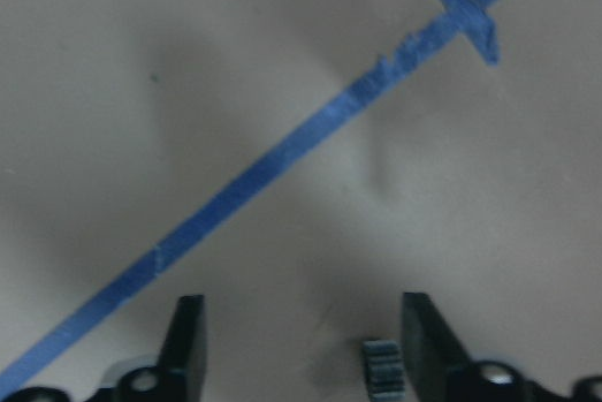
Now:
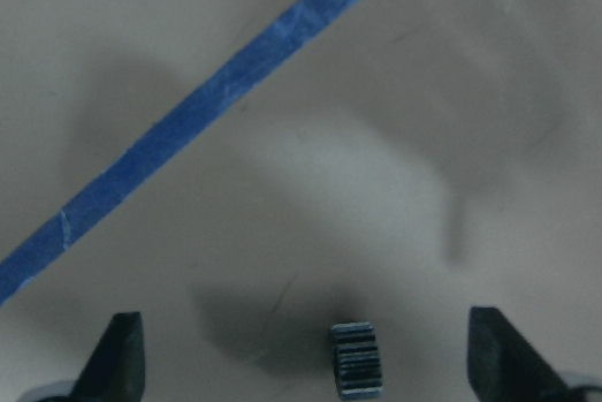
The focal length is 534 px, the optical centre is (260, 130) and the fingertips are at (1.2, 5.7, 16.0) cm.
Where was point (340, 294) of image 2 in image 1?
[371, 315]
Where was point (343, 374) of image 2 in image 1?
[374, 382]
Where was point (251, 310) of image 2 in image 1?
[298, 327]
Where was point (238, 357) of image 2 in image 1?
[287, 369]
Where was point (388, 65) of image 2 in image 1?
[410, 136]
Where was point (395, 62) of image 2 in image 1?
[415, 135]
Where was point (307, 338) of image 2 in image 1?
[343, 352]
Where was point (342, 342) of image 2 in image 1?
[372, 356]
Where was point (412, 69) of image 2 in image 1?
[428, 140]
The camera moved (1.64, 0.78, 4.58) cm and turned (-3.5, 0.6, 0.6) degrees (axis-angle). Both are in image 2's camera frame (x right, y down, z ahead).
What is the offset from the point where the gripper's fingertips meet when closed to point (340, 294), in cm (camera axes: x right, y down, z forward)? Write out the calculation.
Match in image 1: (371, 315)
Lens distortion: small
Without the rotation = (371, 315) rotated by (3.5, -0.6, -0.6) degrees = (365, 278)
Disparity in x = 365 - 340 = 25 px
Pixels from centre = 365 - 260 = 105 px
Depth = (focal length * move right - pixels from centre * move ahead) / disparity = (534 * 1.64 - 105 * 4.58) / 25 = (875.76 - 480.9) / 25 = 394.86 / 25 = 15.8 cm
Right of the camera = (x - centre x) * depth / focal length = (340 - 260) * 15.8 / 534 = 2.4 cm
Down from the camera = (y - centre y) * depth / focal length = (294 - 130) * 15.8 / 534 = 4.9 cm
From the fingertips = (right, down, depth) - fingertips = (2.4, 4.9, 15.8) - (1.2, 5.7, 16.0) = (1.2, -0.8, -0.2) cm
Between the fingers? yes
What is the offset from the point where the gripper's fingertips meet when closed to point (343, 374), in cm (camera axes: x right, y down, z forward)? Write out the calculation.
Match in image 1: (374, 382)
Lens distortion: small
Without the rotation = (374, 382) rotated by (3.5, -0.6, -0.6) degrees = (368, 342)
Disparity in y = 342 - 374 = -32 px
Pixels from centre = 342 - 130 = 212 px
Depth = (focal length * move down - pixels from centre * move ahead) / disparity = (534 * 0.78 - 212 * 4.58) / (-32) = (416.52 - 970.96) / (-32) = -554.44 / (-32) = 17.3 cm
Right of the camera = (x - centre x) * depth / focal length = (343 - 260) * 17.3 / 534 = 2.7 cm
Down from the camera = (y - centre y) * depth / focal length = (374 - 130) * 17.3 / 534 = 7.9 cm
From the fingertips = (right, down, depth) - fingertips = (2.7, 7.9, 17.3) - (1.2, 5.7, 16.0) = (1.5, 2.2, 1.3) cm
Between the fingers? no
